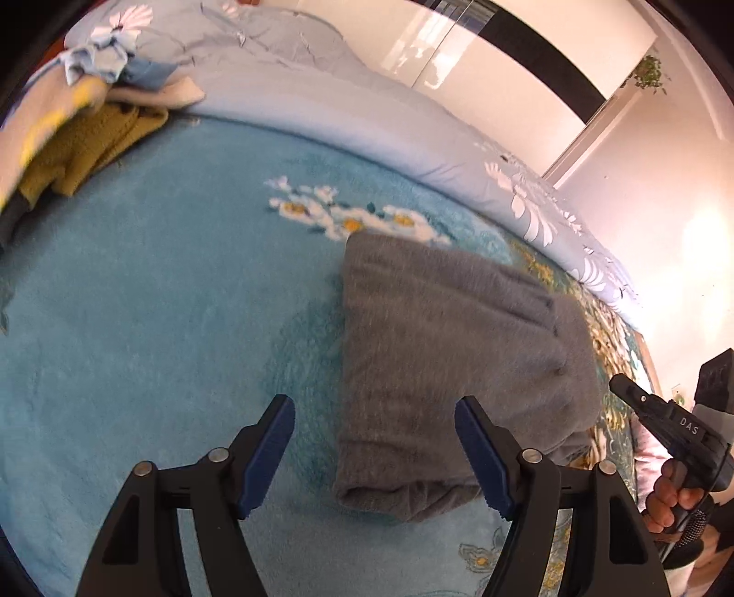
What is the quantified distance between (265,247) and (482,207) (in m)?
0.383

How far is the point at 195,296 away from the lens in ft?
0.578

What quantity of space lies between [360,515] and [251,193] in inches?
11.95

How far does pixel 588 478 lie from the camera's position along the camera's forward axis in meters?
0.061

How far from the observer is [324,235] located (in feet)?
0.874

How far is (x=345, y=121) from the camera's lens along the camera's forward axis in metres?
0.351

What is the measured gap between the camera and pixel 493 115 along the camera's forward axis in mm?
1208

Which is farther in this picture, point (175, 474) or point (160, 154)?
point (160, 154)

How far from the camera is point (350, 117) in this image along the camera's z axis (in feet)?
1.168

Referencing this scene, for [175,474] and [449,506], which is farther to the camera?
[449,506]

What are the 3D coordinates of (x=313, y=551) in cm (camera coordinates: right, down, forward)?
(-3.4, 13.0, 12.1)

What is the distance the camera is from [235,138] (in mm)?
298

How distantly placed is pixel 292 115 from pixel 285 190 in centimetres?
17.3

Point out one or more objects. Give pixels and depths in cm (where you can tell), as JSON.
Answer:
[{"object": "teal floral blanket", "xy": [161, 322], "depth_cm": 15.4}, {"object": "grey garment", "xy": [459, 368]}, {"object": "pale blue duvet", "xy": [367, 129], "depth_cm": 36.1}]

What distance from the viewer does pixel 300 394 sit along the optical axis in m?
0.175

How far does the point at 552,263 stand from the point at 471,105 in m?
1.320

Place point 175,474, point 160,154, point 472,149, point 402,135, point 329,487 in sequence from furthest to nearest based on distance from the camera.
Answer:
point 472,149 > point 402,135 > point 160,154 > point 329,487 > point 175,474

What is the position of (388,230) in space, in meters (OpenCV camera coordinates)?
(0.019, -0.108, 0.313)
